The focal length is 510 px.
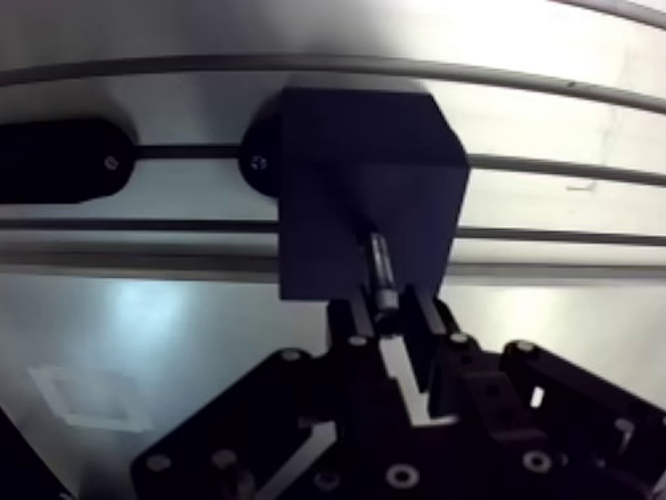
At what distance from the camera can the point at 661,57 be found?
225mm

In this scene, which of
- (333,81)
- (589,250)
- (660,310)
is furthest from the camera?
(660,310)

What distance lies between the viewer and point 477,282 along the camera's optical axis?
317 mm

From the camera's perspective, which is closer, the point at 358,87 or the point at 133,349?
the point at 358,87

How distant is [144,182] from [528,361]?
22.3cm

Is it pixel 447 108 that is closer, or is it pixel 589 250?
pixel 447 108

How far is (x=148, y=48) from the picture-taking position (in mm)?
219

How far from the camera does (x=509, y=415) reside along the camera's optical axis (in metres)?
0.099

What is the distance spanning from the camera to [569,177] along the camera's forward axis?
27.8 centimetres

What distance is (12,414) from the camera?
0.412 m

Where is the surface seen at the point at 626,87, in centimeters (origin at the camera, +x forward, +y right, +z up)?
(23.7, 16.3, 8.9)

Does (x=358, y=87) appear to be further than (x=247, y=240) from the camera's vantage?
No

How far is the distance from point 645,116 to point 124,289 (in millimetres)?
337

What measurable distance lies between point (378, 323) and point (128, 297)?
20.3cm

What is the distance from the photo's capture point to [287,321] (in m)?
0.333

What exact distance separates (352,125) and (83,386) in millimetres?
319

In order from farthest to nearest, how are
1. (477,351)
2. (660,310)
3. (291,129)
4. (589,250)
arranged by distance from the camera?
(660,310), (589,250), (291,129), (477,351)

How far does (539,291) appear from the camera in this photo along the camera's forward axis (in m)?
0.324

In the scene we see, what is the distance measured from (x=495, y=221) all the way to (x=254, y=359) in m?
0.191

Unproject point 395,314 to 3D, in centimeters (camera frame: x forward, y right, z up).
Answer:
(17.7, 2.2, -2.2)

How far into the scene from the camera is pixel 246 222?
29.9cm

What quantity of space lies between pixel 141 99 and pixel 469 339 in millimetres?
196

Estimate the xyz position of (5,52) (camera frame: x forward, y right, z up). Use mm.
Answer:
(209, -166, 103)
